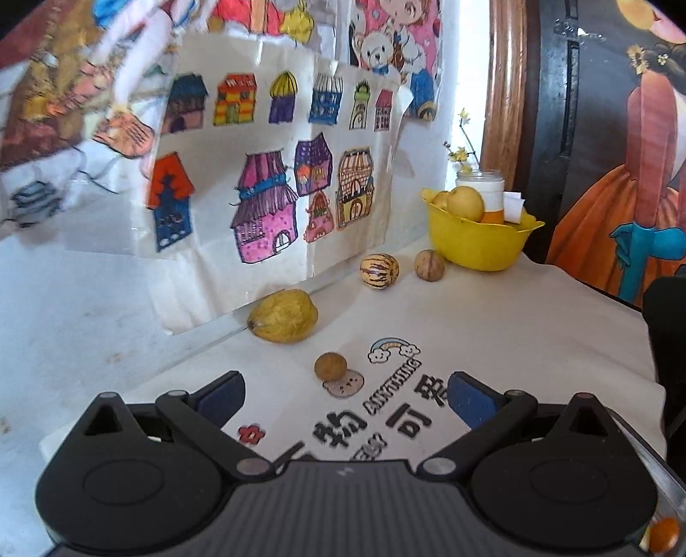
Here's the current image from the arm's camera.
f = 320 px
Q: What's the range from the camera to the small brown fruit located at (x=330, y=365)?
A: 28.2 centimetres
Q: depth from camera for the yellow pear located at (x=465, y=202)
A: 41.8 centimetres
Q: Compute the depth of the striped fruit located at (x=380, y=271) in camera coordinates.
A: 41.1 centimetres
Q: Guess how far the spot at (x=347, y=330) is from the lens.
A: 35.6 centimetres
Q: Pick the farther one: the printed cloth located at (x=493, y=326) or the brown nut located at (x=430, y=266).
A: The brown nut
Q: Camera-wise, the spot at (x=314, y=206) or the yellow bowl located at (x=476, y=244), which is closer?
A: The spot at (x=314, y=206)
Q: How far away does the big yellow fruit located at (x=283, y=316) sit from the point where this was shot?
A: 30.3 centimetres
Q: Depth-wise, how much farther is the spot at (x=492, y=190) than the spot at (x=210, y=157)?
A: 20.4 centimetres
